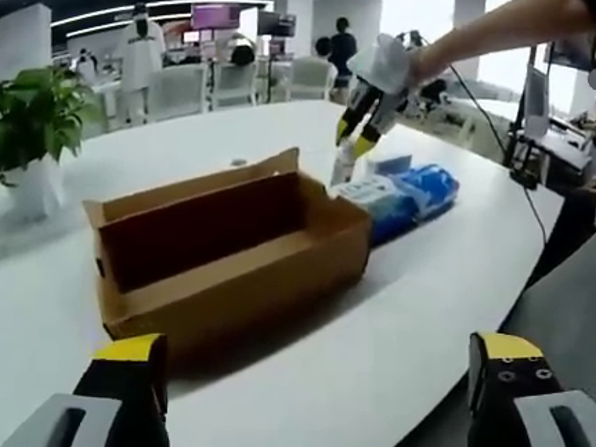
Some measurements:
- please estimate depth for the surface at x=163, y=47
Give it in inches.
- 89.2 in
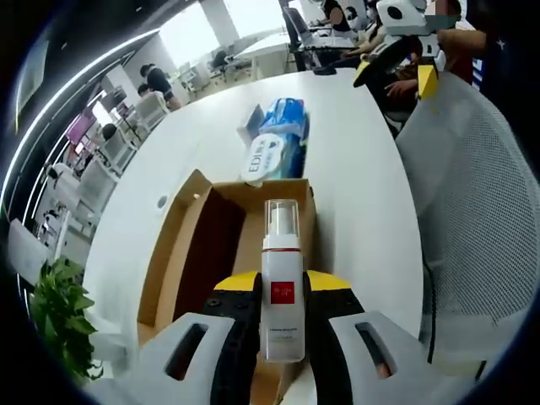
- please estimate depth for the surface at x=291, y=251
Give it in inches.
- 4.5 in
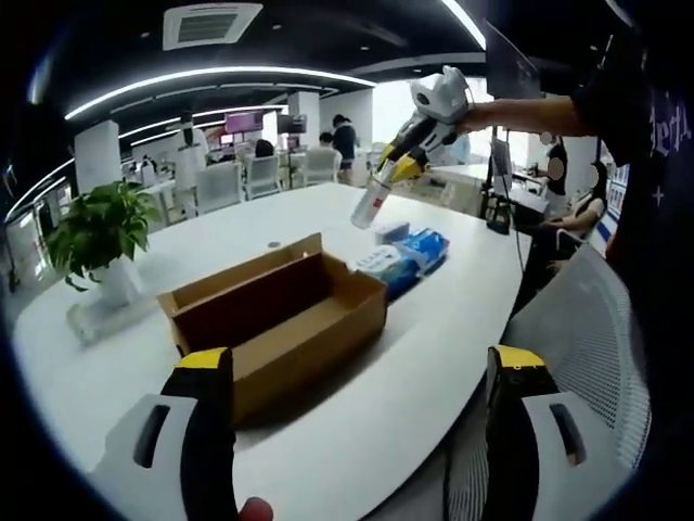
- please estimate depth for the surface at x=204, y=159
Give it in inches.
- 81.4 in
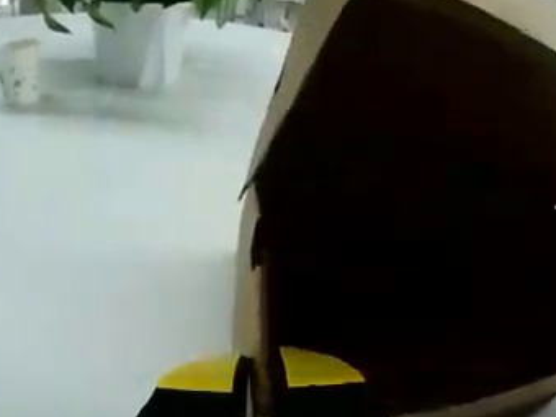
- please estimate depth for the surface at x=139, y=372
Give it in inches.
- 6.8 in
